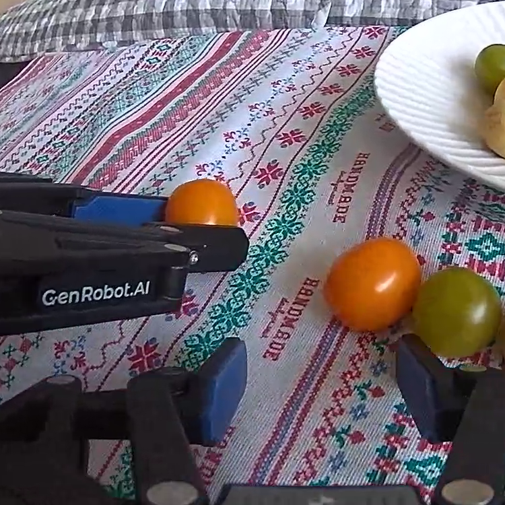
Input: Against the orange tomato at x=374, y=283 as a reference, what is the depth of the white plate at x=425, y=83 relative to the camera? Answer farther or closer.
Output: farther
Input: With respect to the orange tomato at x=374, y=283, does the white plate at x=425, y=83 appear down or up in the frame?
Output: up
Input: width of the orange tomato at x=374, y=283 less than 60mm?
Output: yes
